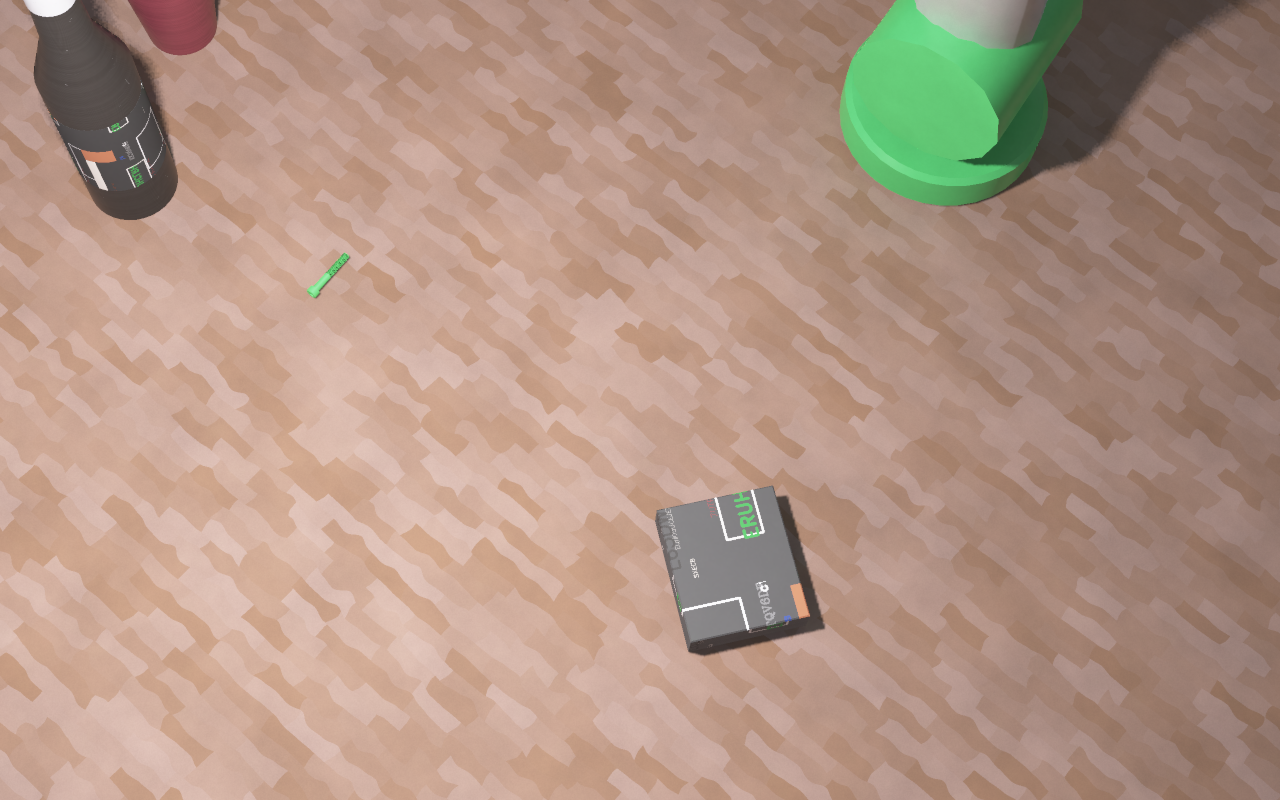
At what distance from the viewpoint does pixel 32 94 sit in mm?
1237

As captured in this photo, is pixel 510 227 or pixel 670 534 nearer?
pixel 670 534

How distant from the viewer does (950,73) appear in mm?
1106

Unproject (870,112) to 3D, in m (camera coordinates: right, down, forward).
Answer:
(0.158, -0.198, 1.218)

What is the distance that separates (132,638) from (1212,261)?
2.492 ft

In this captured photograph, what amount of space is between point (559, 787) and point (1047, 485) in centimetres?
37.1

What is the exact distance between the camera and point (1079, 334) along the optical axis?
3.929 feet

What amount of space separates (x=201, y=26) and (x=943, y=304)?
54.8 cm

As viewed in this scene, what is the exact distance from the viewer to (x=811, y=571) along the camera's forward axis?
112.5cm

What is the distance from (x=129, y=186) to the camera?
1163mm

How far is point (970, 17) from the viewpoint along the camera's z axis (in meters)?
1.081

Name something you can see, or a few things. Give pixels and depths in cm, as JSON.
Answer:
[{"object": "bolt", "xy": [327, 276], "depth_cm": 118.5}]

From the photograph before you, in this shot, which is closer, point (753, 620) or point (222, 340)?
point (753, 620)

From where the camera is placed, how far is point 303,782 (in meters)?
1.061

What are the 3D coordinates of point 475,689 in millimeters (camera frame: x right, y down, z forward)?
(-101, 178, 1087)

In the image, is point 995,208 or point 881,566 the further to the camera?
point 995,208

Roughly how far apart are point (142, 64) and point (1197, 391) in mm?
762

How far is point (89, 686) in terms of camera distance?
1079 mm
